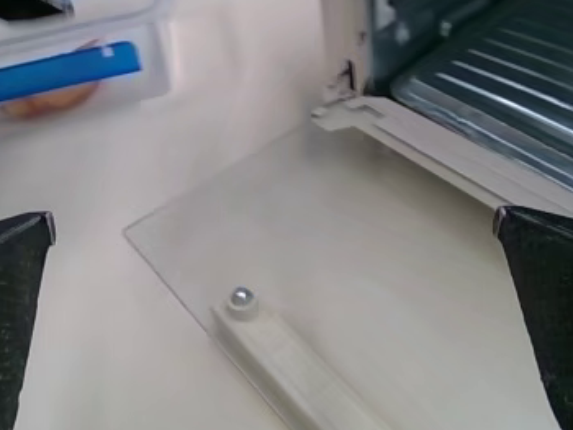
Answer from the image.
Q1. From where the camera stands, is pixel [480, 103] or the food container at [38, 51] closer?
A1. Should be pixel [480, 103].

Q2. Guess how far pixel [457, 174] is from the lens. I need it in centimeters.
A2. Its depth is about 30.3 cm.

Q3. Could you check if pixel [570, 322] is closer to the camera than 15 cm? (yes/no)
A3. yes

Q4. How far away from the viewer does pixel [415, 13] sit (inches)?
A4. Approximately 13.4 in.

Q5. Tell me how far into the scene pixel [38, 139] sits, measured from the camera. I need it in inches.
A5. The camera is 16.6 in from pixel [38, 139].

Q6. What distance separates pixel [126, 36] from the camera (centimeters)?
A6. Its depth is about 39.5 cm.

